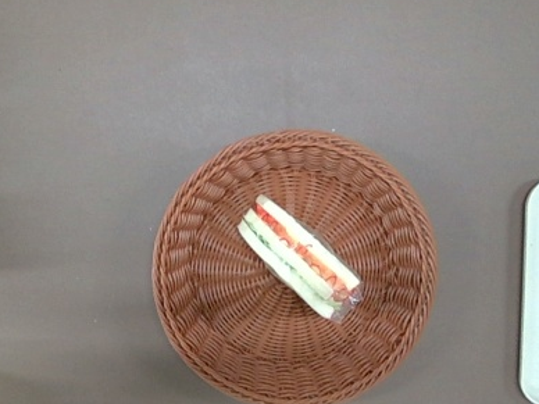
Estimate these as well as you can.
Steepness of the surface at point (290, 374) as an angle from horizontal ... 53 degrees
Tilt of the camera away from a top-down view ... 3 degrees
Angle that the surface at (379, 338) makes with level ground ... 53 degrees
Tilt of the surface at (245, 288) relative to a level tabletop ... 3 degrees
